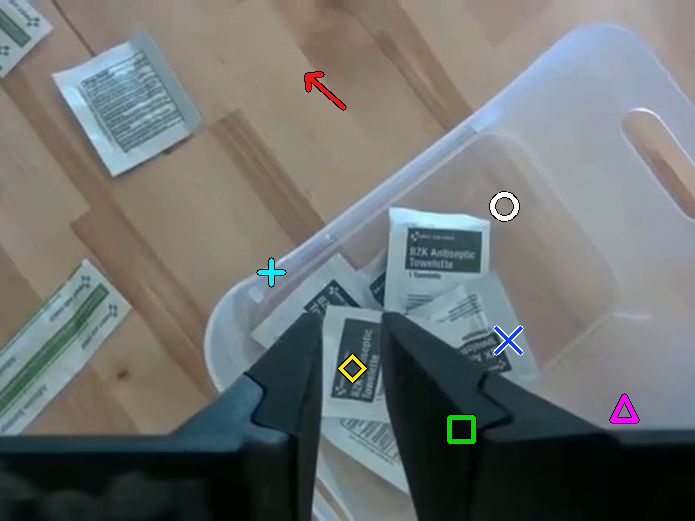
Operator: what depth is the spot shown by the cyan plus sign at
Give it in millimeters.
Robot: Maybe 231 mm.
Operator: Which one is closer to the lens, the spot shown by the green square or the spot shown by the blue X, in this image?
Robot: I'd say the spot shown by the green square.
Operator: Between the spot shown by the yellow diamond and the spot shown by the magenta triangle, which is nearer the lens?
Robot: The spot shown by the yellow diamond, I think.
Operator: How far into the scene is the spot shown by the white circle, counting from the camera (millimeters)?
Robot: Estimated at 253 mm.
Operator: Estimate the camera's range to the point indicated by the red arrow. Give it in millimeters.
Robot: 240 mm, roughly.
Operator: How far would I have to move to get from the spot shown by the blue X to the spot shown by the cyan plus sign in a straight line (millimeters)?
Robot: The distance is about 118 mm.
